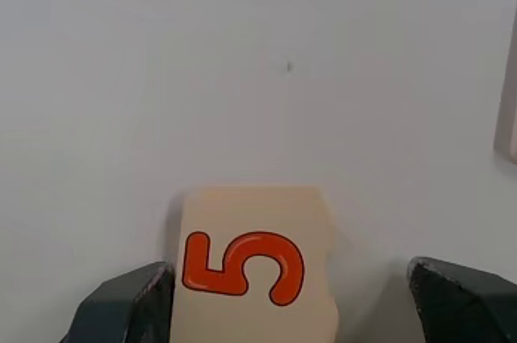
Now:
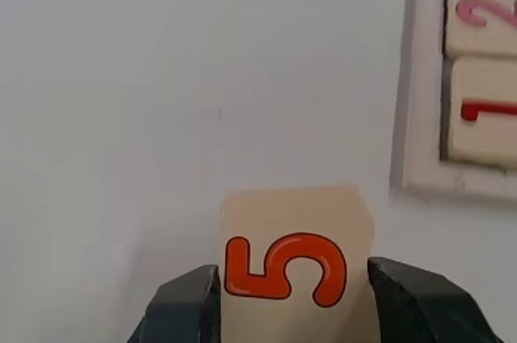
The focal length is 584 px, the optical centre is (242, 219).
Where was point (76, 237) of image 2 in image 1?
[95, 146]
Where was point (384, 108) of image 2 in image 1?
[496, 60]
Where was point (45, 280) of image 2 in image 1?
[48, 190]
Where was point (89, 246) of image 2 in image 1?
[110, 159]
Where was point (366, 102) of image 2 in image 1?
[474, 50]
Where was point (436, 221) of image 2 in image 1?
out of view
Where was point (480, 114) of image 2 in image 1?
out of view
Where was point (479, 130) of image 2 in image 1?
out of view
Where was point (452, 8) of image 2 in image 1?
out of view
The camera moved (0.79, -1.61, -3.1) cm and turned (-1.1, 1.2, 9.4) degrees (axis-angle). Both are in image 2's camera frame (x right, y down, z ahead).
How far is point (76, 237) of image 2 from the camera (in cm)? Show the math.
In image 1: (95, 146)
Lens distortion: small
Corrected for the turn = (95, 146) rotated by (1.1, -1.2, -9.4) degrees = (71, 160)
Disparity in y = 160 - 237 = -77 px
Pixels from centre = 160 - 219 = -59 px
Depth = (focal length × move down - pixels from centre × move ahead) / disparity = (584 × (-1.61) - (-59) × (-3.1)) / (-77) = (-940.24 - 182.9) / (-77) = -1123.14 / (-77) = 14.6 cm
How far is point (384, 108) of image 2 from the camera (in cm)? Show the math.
In image 1: (496, 60)
Lens distortion: small
Corrected for the turn = (496, 60) rotated by (1.1, -1.2, -9.4) degrees = (453, 11)
Disparity in y = 11 - 108 = -97 px
Pixels from centre = 11 - 219 = -208 px
Depth = (focal length × move down - pixels from centre × move ahead) / disparity = (584 × (-1.61) - (-208) × (-3.1)) / (-97) = (-940.24 - 644.8) / (-97) = -1585.04 / (-97) = 16.3 cm
